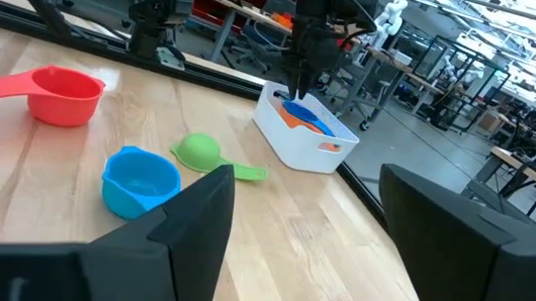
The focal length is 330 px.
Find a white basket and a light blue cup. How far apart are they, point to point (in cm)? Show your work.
White basket: pixel (296, 142), depth ≈ 53.6 cm
Light blue cup: pixel (142, 176), depth ≈ 34.7 cm
Difference in the image plane ≈ 17.8 cm
Depth difference = 53.6 - 34.7 = 18.9 cm
Straight-line distance = sqrt(difference in the image plane^2 + depth difference^2) = sqrt(17.8^2 + 18.9^2) = 26.0 cm
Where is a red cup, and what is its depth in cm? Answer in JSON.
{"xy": [67, 87], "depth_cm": 40.1}
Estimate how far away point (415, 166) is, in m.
3.80
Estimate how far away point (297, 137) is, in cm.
53.3
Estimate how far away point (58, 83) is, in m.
0.39
